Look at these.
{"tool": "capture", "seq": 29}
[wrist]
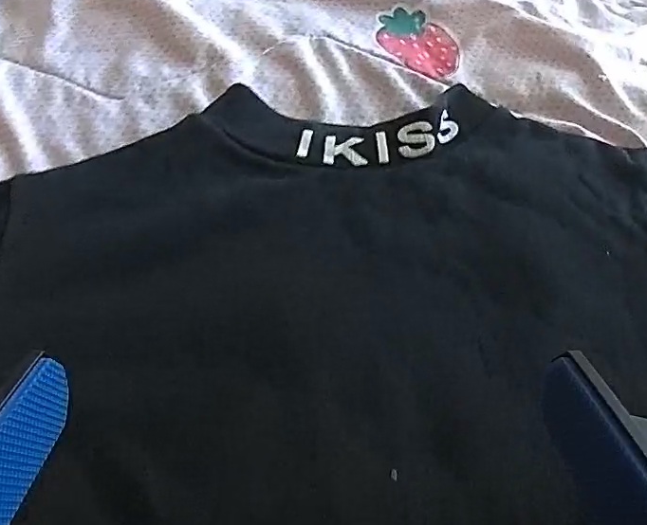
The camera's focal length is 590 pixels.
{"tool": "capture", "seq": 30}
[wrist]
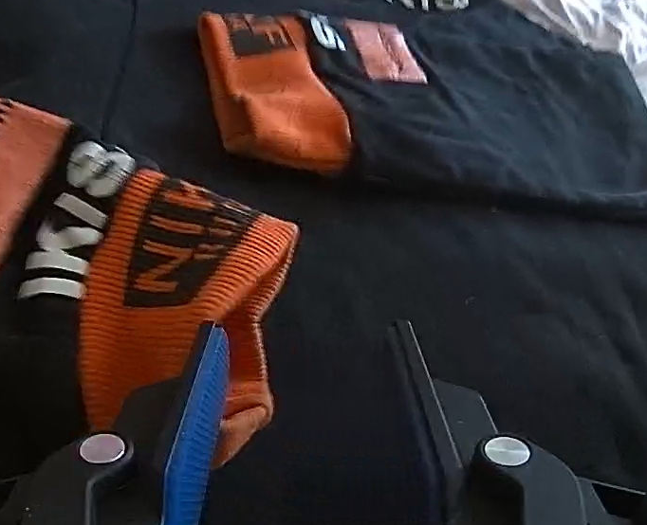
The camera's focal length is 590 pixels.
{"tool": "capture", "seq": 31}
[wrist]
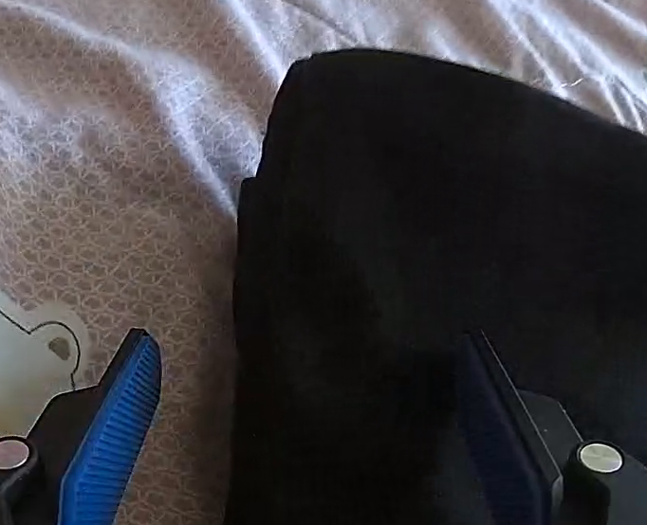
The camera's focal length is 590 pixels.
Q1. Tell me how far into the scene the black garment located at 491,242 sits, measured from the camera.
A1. 14.0 centimeters

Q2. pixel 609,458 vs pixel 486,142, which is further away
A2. pixel 486,142

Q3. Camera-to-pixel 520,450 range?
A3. 8.4 centimeters

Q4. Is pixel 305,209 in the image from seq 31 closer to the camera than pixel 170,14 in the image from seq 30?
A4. yes

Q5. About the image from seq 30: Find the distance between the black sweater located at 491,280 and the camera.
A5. 25.0 centimeters

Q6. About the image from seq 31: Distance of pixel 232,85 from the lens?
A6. 18.0 centimeters

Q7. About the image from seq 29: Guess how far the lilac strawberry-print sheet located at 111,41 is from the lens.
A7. 33.8 centimeters

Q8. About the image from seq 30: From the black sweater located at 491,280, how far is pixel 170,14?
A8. 19.3 centimeters

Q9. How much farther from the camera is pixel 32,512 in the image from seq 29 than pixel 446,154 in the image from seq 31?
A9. 4.8 centimeters

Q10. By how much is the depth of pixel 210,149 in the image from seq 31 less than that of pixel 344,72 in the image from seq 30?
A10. 11.2 centimeters

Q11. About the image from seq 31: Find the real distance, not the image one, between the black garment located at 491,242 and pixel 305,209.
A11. 4.7 centimeters

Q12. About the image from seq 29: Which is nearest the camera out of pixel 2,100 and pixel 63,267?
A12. pixel 63,267

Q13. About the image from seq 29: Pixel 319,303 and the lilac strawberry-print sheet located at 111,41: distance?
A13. 22.4 centimeters

